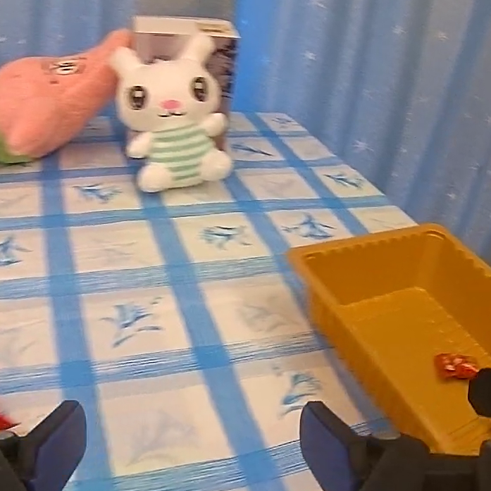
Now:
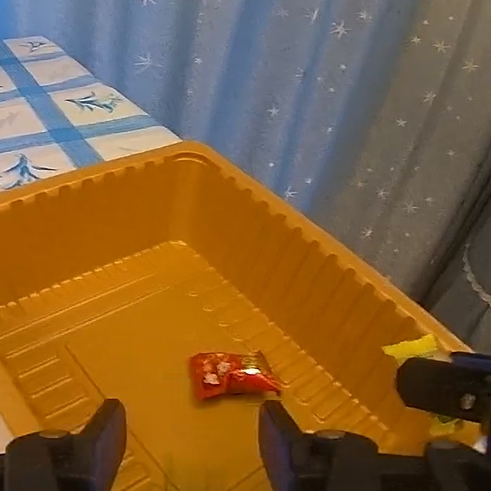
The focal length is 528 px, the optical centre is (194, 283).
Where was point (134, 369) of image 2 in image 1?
[403, 359]
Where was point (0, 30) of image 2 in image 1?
[252, 103]
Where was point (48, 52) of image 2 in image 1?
[296, 130]
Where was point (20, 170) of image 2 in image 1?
[310, 224]
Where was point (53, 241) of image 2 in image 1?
[357, 275]
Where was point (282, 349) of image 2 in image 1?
[484, 358]
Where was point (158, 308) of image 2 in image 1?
[412, 326]
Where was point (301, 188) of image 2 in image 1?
hidden
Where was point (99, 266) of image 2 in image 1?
[375, 296]
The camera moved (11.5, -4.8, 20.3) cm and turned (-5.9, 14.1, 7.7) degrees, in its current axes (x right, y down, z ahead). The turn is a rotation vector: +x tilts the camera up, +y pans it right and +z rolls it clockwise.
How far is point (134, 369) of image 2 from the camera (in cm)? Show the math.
In image 1: (403, 359)
Lens distortion: too large to triangulate
Depth by eye ~ 29.8 cm
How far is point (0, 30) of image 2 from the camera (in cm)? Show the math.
In image 1: (252, 103)
Lens distortion: too large to triangulate
Depth by eye ~ 67.0 cm
